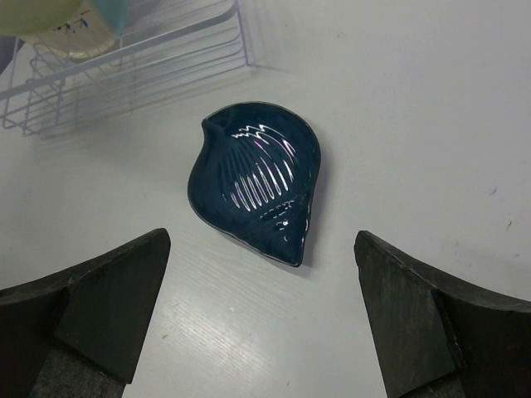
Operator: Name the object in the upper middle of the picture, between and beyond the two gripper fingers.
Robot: A dark teal shell- or leaf-shaped dish
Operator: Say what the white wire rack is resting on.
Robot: The white wire rack is resting on a white tabletop.
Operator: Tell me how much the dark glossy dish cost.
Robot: Can't tell from the photo
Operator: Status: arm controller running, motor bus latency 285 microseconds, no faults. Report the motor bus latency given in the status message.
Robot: 285 microseconds
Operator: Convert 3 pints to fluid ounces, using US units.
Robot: 48 US fluid ounces
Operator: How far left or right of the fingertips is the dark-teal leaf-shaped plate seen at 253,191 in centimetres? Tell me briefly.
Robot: Close to 1.7 cm left.
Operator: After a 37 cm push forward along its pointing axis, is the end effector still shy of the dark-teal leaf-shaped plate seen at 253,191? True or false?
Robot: false
